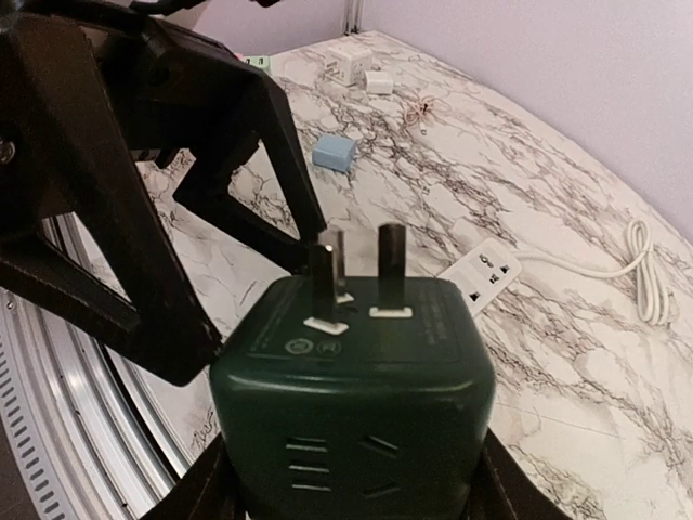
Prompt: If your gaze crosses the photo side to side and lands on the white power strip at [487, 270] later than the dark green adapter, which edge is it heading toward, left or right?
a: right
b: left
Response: a

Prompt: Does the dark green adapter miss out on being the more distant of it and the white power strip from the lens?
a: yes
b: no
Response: a

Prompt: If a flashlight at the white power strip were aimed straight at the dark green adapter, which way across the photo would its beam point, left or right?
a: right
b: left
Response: b

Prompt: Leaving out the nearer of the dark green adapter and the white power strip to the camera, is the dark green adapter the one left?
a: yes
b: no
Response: b

